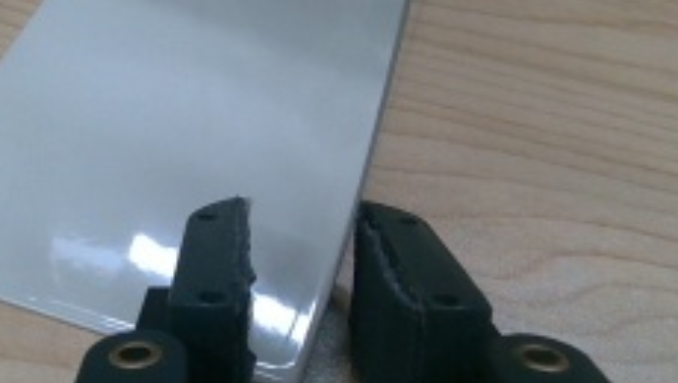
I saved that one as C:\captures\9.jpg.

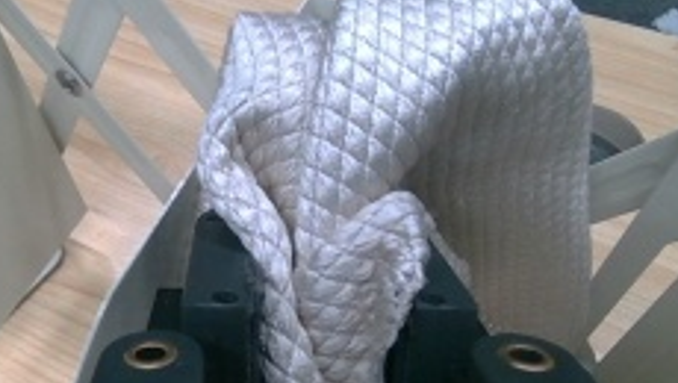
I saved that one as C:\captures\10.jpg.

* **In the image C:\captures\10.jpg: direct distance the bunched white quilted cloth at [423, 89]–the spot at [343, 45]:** 12 mm
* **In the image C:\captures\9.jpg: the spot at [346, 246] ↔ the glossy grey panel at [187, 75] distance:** 54 mm
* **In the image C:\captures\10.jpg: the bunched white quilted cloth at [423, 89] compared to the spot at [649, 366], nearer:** The bunched white quilted cloth at [423, 89]
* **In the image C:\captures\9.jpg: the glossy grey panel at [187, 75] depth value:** 140 mm
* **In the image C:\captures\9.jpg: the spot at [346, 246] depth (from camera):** 121 mm
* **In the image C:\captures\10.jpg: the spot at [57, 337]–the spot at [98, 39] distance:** 128 mm
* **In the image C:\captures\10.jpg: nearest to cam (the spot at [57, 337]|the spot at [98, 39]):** The spot at [98, 39]
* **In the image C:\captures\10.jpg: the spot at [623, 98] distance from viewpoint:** 319 mm
